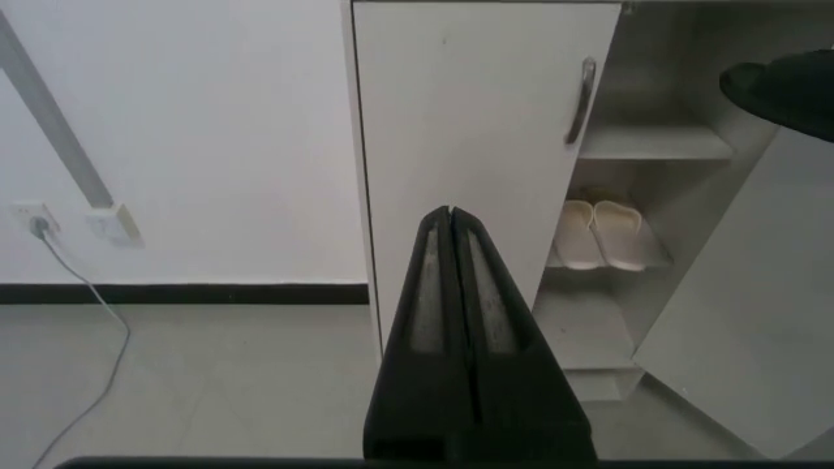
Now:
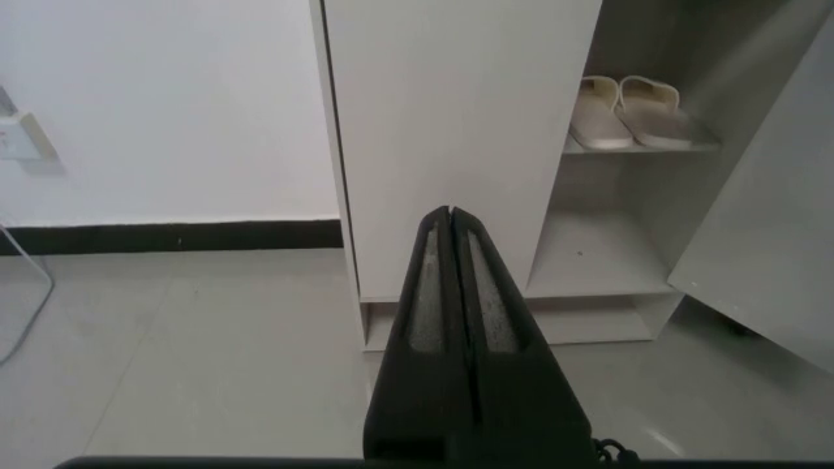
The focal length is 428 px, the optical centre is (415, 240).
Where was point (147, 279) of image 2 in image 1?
[205, 329]
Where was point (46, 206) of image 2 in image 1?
[125, 269]
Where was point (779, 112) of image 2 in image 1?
[706, 259]
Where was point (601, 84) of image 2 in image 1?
[580, 205]
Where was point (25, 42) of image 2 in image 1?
[128, 159]
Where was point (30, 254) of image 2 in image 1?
[110, 305]
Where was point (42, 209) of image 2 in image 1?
[122, 271]
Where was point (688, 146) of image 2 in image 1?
[643, 268]
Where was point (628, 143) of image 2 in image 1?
[597, 264]
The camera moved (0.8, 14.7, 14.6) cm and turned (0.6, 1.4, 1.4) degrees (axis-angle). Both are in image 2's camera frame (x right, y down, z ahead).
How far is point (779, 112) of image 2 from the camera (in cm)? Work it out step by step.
Match in image 1: (706, 259)
Lens distortion: small
Corrected for the turn = (706, 259) rotated by (-0.6, -1.4, -1.4) degrees = (691, 256)
Disparity in y = 256 − 112 = 144 px
Pixels from centre = 256 − 240 = 16 px
Depth = (focal length × move down − pixels from centre × move ahead) / disparity = (428 × 14.7 − 16 × 14.6) / 144 = (6291.6 − 233.6) / 144 = 6058 / 144 = 42.1 cm
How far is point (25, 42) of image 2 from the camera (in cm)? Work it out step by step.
Match in image 1: (128, 159)
Lens distortion: small
Corrected for the turn = (128, 159) rotated by (-0.6, -1.4, -1.4) degrees = (111, 170)
Disparity in y = 170 − 42 = 128 px
Pixels from centre = 170 − 240 = -70 px
Depth = (focal length × move down − pixels from centre × move ahead) / disparity = (428 × 14.7 − (-70) × 14.6) / 128 = (6291.6 − (-1022)) / 128 = 7313.6 / 128 = 57.1 cm
